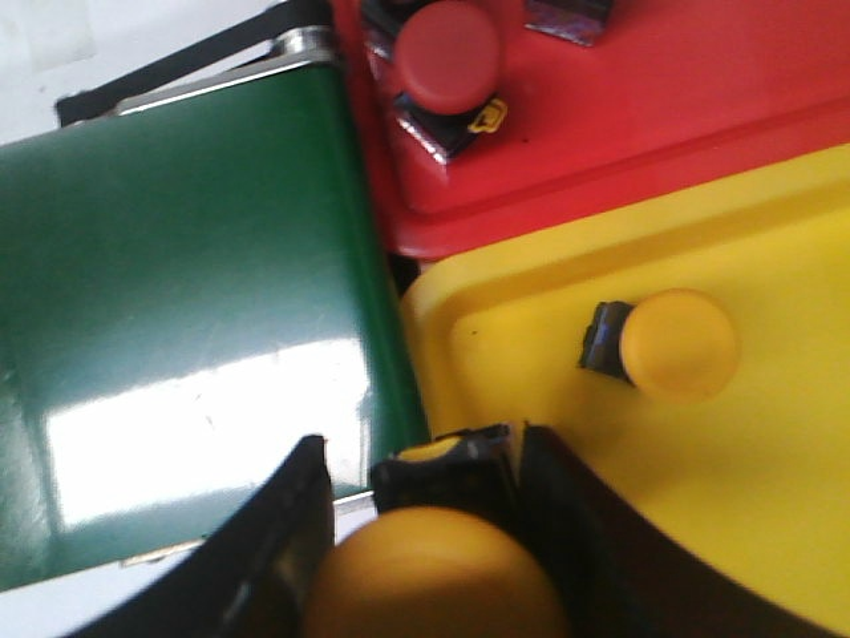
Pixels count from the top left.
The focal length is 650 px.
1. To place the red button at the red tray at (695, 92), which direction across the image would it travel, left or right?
right
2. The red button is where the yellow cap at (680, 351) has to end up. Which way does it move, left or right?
left
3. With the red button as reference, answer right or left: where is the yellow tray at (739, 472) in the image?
right
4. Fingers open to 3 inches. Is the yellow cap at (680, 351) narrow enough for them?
yes
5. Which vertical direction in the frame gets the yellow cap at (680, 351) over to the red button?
up
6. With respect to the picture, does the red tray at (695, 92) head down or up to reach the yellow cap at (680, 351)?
down
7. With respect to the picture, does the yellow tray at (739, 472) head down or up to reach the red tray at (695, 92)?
up
